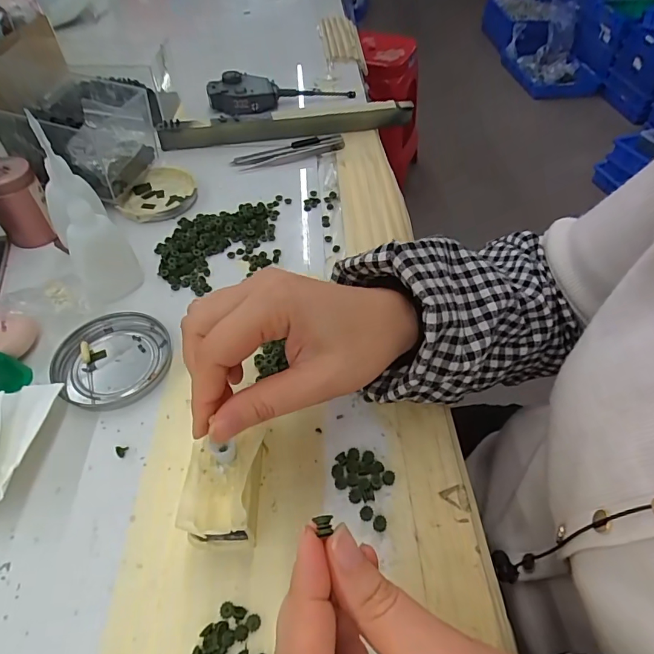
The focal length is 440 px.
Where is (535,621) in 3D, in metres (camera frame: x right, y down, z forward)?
(0.134, 0.189, 0.281)

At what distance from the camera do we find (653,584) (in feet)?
0.599

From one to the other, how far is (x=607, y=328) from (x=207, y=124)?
17.35 inches

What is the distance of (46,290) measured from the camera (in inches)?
13.19

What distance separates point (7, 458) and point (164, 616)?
12.3 cm

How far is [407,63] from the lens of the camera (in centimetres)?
153.7

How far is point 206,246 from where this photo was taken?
393 mm

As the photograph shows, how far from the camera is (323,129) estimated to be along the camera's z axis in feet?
1.721

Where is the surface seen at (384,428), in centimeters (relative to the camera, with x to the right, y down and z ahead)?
(3.8, 6.6, 28.6)

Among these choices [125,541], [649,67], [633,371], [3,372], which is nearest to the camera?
[633,371]

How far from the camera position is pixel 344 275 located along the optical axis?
0.281 metres

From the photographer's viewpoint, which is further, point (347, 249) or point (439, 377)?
point (347, 249)

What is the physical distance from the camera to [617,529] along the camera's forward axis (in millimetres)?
200

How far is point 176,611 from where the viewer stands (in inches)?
8.76

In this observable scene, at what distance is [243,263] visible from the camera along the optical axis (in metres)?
0.383

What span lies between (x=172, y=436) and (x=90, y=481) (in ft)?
0.170

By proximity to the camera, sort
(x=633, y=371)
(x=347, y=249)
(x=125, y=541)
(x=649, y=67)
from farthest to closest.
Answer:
(x=649, y=67) > (x=347, y=249) > (x=125, y=541) > (x=633, y=371)

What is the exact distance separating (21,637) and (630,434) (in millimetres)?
310

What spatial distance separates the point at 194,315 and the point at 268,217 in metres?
0.221

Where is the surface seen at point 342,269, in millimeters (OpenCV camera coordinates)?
(10, -37, 278)

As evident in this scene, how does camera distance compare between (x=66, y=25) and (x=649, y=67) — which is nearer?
(x=66, y=25)

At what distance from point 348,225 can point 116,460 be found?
274mm
